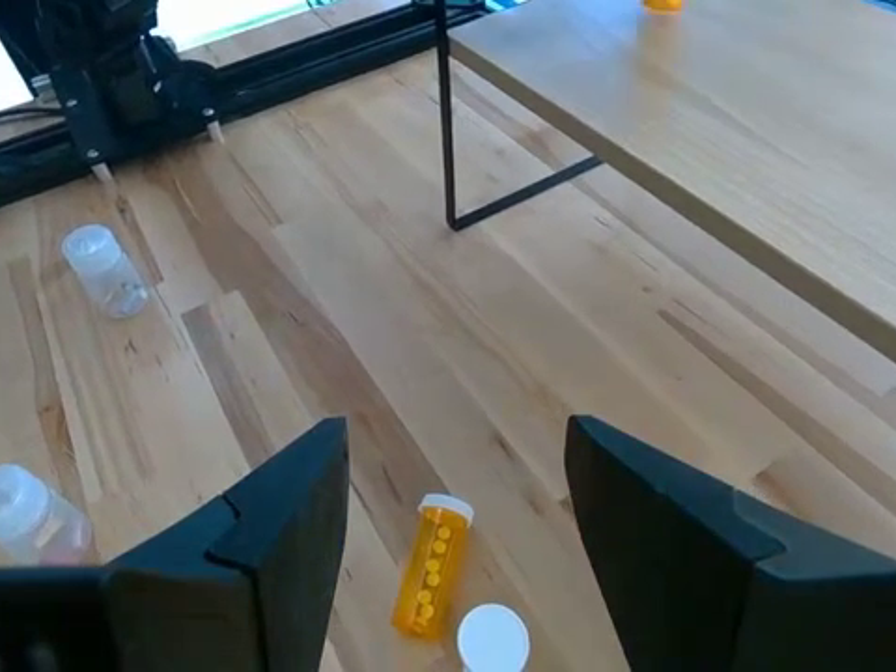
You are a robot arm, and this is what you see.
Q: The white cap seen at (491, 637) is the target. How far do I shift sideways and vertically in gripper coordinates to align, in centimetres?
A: 2 centimeters to the right; 13 centimeters down.
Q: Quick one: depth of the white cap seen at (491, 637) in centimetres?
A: Approximately 22 centimeters.
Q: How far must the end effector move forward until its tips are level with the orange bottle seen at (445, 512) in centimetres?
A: Approximately 15 centimeters.
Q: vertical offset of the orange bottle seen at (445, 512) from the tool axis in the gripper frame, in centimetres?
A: 13 centimeters down.
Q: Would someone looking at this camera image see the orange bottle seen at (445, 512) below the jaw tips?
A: Yes.
